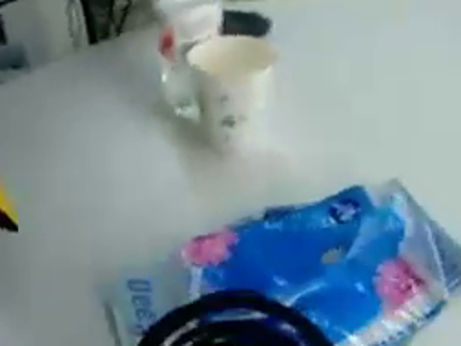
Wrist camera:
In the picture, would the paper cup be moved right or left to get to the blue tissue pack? right
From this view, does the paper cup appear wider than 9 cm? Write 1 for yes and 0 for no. 0
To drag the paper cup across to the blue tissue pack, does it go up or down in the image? down
